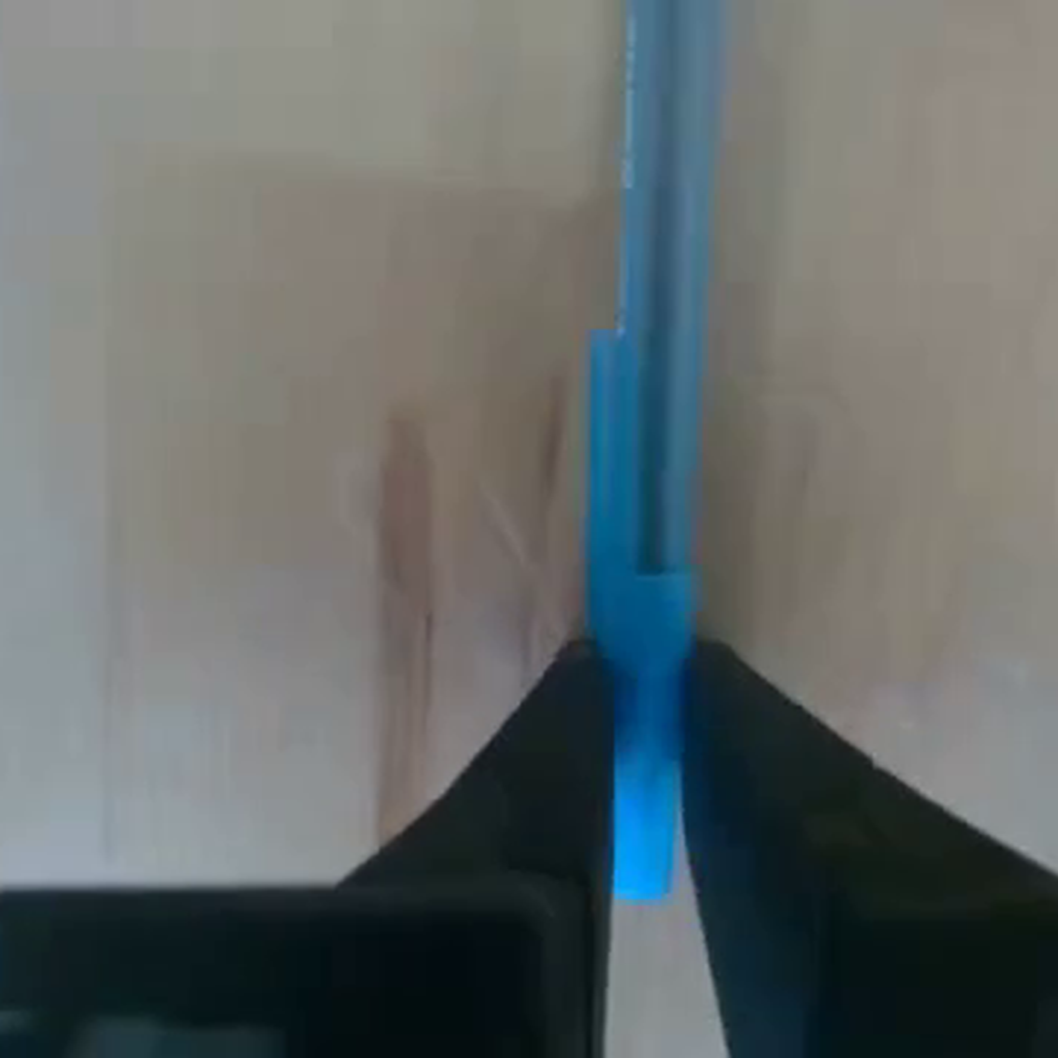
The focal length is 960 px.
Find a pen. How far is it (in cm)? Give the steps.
Position in the image: (662, 268)
Edges: (590, 447), (698, 453)
Apparent span = sqrt((698 - 590)**2 + (453 - 447)**2) = 108 px
Actual span ~ 1.1 cm
Depth = focal length * actual span / apparent span = 960 * 1.1 / 108 = 9.8 cm
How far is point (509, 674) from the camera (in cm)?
10.2
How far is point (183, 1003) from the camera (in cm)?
3.5
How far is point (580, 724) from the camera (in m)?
0.080
